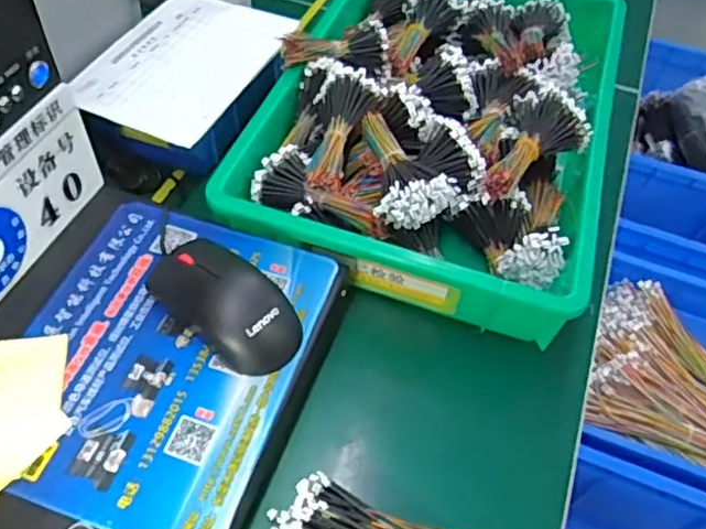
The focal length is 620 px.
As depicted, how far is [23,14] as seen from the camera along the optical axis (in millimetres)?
369

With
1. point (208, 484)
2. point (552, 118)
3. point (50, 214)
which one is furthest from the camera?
point (552, 118)

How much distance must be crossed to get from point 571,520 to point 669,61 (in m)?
0.831

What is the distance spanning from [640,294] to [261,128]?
25.41 inches

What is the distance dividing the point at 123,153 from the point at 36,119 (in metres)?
0.155

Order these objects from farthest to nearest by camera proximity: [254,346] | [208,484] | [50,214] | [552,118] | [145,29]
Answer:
[145,29], [552,118], [50,214], [254,346], [208,484]

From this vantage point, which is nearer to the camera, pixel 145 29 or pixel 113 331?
pixel 113 331

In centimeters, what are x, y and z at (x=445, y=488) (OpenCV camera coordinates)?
(7.1, 17.2, 49.2)

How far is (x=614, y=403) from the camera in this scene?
0.823 metres

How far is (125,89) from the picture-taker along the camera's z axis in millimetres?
565

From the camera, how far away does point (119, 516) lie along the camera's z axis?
1.147 ft

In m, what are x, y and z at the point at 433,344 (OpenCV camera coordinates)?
(0.063, 0.063, 0.500)

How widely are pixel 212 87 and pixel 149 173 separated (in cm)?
10.2

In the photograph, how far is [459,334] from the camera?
1.616 ft

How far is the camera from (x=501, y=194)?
487 millimetres

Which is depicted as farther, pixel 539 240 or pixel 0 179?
pixel 539 240

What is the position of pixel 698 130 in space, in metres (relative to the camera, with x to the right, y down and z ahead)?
(0.640, -0.250, 1.170)

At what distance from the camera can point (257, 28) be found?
639mm

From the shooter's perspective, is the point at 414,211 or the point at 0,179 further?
the point at 414,211

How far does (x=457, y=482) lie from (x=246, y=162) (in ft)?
1.000

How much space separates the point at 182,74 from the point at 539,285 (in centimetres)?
38.3

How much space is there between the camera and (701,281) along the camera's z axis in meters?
0.923

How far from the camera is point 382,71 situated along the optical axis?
1.960 feet
